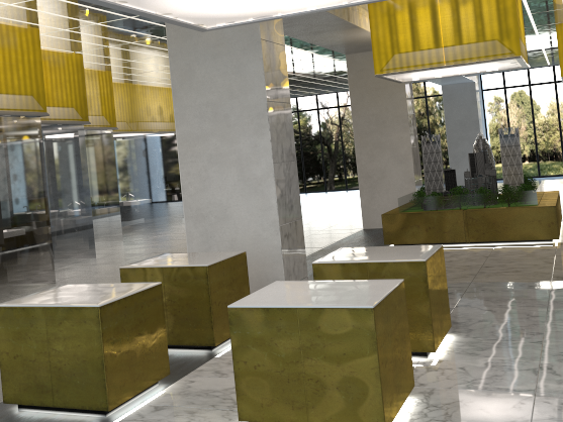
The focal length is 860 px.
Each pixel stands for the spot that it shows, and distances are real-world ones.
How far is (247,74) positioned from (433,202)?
29.9ft

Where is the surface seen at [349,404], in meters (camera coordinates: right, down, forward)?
(0.52, 1.64, 7.88)

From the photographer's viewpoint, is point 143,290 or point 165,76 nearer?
point 143,290

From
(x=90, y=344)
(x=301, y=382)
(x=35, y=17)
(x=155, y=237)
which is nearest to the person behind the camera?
(x=301, y=382)

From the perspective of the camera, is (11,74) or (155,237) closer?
(11,74)

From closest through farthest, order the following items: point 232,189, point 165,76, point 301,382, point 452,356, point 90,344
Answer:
point 301,382 → point 90,344 → point 452,356 → point 232,189 → point 165,76

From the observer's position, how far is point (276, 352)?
803cm

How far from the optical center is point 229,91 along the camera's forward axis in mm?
14305

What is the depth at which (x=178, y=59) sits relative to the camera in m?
14.5

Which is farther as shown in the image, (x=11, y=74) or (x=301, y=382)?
(x=11, y=74)

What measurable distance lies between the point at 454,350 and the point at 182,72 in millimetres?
6259

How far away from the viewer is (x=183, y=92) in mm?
14527

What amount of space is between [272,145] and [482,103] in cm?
3911

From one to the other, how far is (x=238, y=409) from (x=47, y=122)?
1541 cm

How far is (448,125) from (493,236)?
28387 millimetres

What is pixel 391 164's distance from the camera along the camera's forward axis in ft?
90.5

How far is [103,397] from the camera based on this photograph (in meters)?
8.58

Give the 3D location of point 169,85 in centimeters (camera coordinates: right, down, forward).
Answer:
(-471, -539, 3703)

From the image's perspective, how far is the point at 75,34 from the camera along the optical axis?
20.5m

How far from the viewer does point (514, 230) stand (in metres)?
21.4

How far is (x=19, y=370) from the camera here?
884 centimetres

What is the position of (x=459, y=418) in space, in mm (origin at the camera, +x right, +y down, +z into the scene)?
(1491, 1835, 8514)

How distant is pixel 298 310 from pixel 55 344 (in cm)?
258
